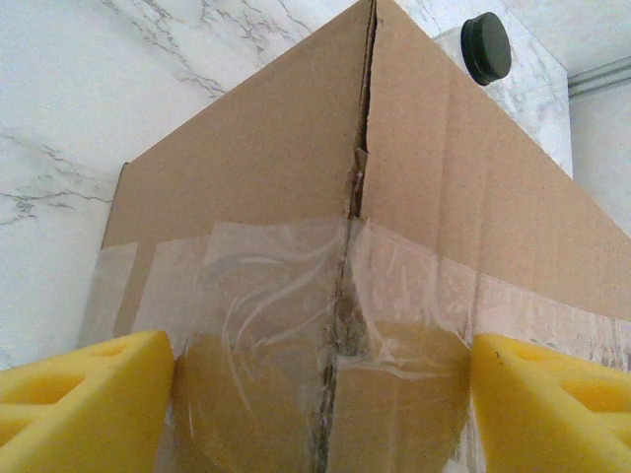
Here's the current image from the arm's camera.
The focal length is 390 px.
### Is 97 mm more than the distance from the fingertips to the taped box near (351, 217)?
yes

